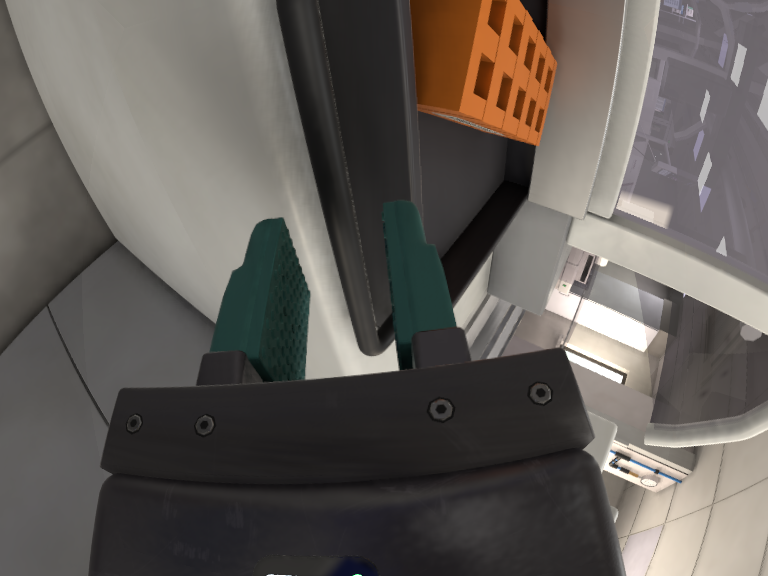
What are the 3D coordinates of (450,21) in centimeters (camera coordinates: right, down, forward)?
(2.5, -10.0, 11.9)

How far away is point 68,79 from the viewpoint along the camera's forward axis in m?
0.28

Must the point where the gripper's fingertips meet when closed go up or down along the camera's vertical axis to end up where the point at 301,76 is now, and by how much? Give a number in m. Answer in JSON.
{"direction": "up", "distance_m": 0.050}

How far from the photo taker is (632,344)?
4.09 meters

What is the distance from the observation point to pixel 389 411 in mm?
63

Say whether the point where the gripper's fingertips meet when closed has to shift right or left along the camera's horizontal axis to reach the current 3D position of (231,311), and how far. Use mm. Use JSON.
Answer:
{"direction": "left", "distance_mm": 24}

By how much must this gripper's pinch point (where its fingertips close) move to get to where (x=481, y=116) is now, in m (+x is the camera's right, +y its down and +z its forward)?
(0.055, -0.060, 0.017)

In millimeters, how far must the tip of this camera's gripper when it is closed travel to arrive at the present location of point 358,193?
58

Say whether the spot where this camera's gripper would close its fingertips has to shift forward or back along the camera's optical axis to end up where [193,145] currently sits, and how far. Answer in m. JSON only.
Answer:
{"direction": "forward", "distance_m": 0.051}

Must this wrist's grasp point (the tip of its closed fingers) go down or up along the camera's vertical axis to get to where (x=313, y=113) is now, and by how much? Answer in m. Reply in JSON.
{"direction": "up", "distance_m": 0.042}

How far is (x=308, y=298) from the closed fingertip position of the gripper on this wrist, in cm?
2.1

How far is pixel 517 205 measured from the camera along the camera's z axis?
0.34 metres

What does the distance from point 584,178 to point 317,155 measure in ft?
0.88

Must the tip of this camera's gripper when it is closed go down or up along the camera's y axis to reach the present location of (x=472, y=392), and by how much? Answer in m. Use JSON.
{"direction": "down", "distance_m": 0.030}

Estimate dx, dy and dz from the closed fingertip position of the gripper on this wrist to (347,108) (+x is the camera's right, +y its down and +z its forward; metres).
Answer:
(-0.001, -0.061, 0.015)

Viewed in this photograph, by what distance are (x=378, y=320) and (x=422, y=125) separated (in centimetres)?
12.6

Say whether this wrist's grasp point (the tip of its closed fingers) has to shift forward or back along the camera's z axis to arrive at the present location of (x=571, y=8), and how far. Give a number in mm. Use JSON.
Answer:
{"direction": "forward", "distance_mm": 74}

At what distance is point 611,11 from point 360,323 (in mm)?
273

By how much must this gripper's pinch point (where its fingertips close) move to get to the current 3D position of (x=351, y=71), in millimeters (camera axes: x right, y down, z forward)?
(2, -71, 1)

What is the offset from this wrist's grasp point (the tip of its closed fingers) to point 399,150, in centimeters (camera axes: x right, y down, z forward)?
(2.0, -4.2, 1.5)
